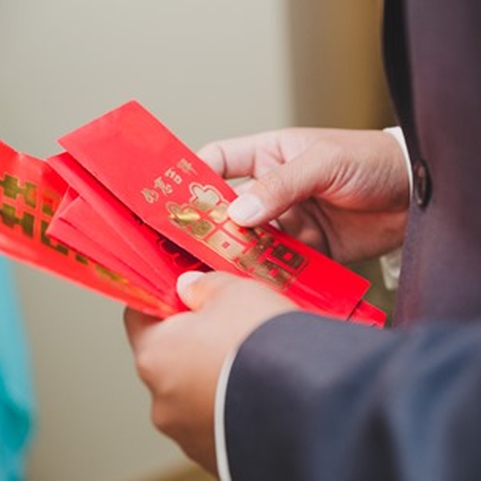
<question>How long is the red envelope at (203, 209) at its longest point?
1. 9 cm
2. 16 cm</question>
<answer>2.</answer>
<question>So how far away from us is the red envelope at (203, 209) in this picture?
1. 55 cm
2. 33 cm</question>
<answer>1.</answer>
